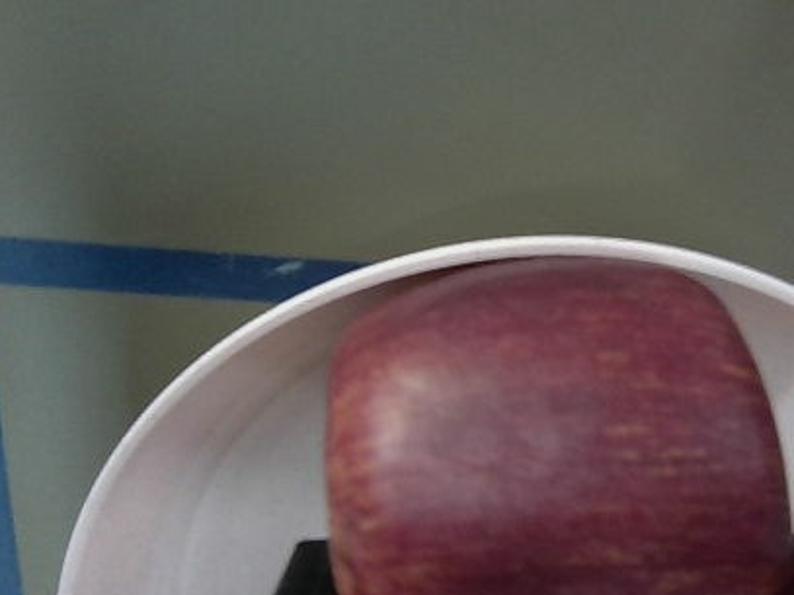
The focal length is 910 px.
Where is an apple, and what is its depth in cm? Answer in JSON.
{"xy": [562, 539], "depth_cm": 12.6}
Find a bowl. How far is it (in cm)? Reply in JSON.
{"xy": [201, 504], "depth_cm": 18.5}
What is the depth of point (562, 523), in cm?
12.6
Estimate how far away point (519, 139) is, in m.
0.174
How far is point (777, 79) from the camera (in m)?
0.171
